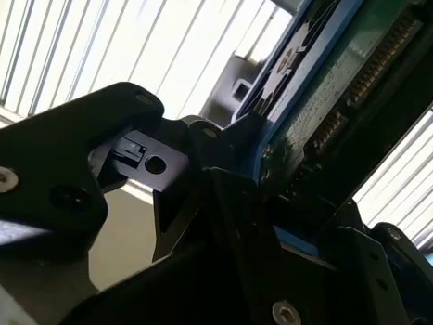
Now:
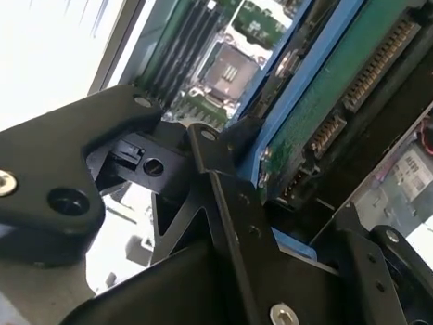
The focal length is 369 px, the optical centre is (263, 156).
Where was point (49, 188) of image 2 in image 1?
on the gripper
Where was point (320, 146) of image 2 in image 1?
moved
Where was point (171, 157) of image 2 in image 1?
moved
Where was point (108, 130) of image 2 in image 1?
on the gripper
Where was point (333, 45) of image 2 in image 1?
moved
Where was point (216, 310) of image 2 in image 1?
on the gripper
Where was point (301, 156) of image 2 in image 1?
moved
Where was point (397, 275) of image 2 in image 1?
on the gripper
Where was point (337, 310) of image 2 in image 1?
on the gripper
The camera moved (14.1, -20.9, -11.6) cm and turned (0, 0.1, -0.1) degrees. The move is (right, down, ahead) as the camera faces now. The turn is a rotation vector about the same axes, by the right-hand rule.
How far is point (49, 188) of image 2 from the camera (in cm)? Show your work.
Same point in image 1: it moves with the camera, so can't triangulate
Estimated depth: about 6.8 cm
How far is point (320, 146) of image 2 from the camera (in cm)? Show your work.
Same point in image 1: it moved, so can't triangulate
Estimated depth: about 10.9 cm
